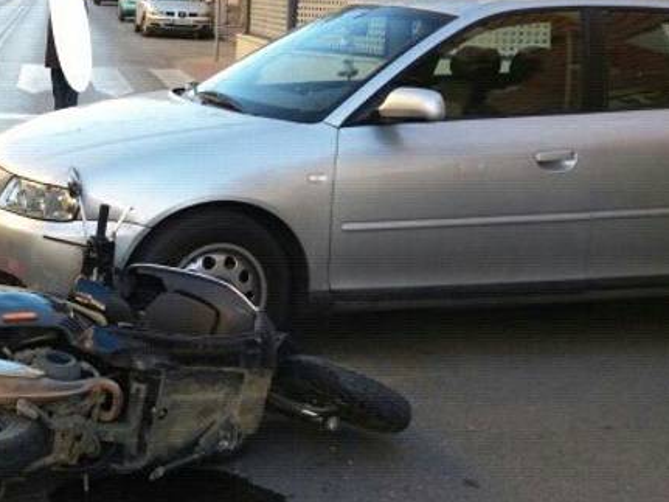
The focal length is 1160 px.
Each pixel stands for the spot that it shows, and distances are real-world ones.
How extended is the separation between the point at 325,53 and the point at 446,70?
738 mm

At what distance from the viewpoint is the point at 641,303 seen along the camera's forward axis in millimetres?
6752

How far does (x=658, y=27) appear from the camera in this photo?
18.9 ft

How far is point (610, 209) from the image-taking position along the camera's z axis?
5513 mm

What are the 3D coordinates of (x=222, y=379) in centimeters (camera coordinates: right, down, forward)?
(-37, 43, 386)

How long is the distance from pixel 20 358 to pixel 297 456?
1.18m

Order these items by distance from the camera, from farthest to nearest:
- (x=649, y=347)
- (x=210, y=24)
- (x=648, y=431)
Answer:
1. (x=210, y=24)
2. (x=649, y=347)
3. (x=648, y=431)

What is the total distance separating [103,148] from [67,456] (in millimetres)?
1740

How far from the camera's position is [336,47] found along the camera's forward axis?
5863 mm

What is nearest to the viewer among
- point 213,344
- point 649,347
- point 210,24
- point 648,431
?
point 213,344

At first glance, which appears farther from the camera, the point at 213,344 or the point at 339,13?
the point at 339,13

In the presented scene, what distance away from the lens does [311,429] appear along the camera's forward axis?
4610 mm

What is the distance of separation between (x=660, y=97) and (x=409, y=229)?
1478 millimetres

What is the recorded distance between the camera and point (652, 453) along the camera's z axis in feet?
15.1

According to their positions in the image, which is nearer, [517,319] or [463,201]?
[463,201]

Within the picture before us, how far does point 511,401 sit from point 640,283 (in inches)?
43.4

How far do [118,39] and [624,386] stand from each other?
27266 millimetres

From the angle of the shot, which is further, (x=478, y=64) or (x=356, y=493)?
(x=478, y=64)

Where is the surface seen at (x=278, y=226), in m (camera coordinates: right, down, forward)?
(-0.24, -0.11, 5.06)

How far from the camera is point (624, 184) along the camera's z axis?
5.52 m

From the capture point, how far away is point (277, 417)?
4.71m

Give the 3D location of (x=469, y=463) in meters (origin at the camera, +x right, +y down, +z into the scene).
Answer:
(0.50, 0.79, 4.36)

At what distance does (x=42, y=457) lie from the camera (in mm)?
3498
